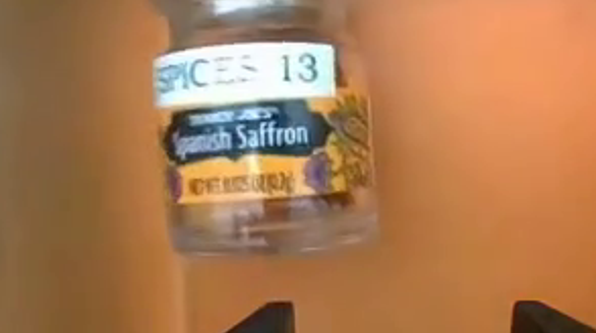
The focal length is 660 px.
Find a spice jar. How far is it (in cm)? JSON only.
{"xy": [261, 98], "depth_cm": 11.3}
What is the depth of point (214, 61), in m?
0.113
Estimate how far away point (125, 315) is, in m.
0.152
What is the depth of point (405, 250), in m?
0.152
